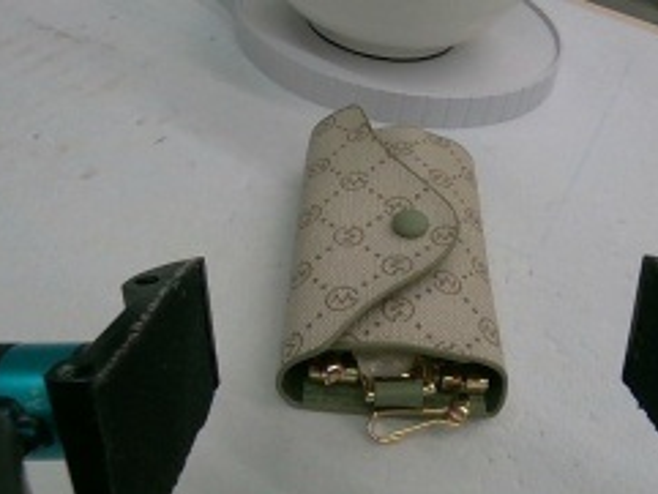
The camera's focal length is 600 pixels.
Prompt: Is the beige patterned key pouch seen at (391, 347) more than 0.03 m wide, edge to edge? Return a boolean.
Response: true

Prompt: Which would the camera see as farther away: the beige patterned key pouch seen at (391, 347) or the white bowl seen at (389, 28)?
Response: the white bowl

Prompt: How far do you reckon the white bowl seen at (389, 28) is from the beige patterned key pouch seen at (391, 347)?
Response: 0.157 m

